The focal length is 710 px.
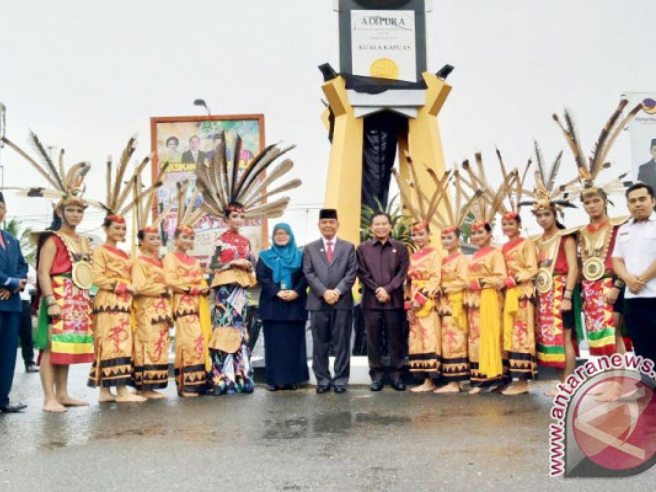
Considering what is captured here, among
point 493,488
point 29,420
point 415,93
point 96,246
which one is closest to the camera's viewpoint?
point 493,488

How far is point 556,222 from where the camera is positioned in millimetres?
6672

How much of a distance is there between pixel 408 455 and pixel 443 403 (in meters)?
2.02

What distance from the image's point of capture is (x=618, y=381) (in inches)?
222

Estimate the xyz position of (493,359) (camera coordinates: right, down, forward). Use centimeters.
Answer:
(152, 104, 655)

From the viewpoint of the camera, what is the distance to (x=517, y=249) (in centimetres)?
667

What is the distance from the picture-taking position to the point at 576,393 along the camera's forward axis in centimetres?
394

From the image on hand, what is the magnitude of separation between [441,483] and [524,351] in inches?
127

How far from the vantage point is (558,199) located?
266 inches

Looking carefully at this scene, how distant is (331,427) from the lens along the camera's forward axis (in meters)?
4.90

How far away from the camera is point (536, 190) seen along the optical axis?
6804 mm

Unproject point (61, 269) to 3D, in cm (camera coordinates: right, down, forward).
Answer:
(-227, 20, 608)

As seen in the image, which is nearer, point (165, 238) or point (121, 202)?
point (121, 202)

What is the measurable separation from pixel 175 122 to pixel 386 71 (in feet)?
25.1

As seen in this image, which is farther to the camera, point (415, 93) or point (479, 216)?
point (415, 93)

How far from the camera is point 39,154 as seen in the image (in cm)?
628

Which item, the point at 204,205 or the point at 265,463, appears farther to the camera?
the point at 204,205

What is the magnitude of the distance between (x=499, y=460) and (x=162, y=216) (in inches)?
179

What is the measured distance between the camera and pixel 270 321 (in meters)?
7.10

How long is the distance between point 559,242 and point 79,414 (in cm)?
437

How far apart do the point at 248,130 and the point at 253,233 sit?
322cm

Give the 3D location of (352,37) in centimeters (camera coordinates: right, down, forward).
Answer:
(55, -468, 1605)

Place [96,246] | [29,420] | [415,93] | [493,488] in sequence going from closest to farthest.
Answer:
1. [493,488]
2. [29,420]
3. [96,246]
4. [415,93]
